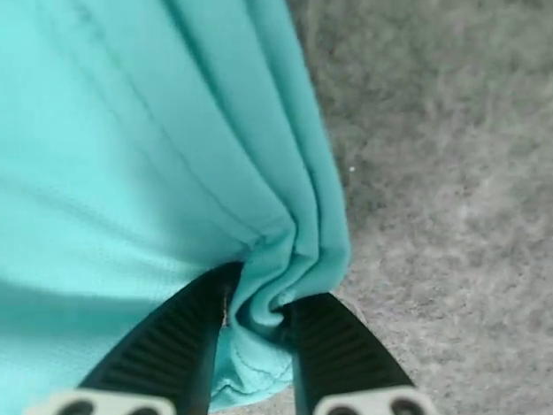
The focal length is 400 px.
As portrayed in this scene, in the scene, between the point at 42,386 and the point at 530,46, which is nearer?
the point at 530,46

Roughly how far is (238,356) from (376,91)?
0.087 metres

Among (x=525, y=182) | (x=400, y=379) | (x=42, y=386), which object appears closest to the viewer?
(x=400, y=379)

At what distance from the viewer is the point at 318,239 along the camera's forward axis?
0.113 m

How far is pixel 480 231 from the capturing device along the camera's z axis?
0.398 feet

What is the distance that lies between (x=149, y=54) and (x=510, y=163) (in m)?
0.096

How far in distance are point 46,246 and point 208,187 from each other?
56 millimetres

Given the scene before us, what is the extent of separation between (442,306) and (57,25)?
140mm

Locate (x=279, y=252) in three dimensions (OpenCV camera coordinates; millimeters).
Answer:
(1, 13, 113)

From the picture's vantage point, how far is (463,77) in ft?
0.313

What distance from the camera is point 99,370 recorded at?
0.275 feet

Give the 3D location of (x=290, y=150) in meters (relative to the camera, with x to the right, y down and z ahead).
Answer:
(0.004, -0.014, 0.101)

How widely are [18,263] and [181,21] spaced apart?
0.092 meters

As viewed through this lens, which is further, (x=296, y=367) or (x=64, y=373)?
(x=64, y=373)

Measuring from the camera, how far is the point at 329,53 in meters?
0.092

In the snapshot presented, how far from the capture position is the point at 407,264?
128 millimetres

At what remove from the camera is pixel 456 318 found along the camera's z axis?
14.3 cm

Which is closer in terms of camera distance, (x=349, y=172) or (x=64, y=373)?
(x=349, y=172)

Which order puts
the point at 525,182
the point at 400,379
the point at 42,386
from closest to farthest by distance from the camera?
the point at 400,379 → the point at 525,182 → the point at 42,386

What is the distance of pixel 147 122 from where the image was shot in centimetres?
10.4

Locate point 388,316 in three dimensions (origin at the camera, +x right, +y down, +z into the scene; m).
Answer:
(0.039, 0.038, 0.142)

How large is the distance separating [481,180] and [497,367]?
0.091m

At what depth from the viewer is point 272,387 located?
134mm
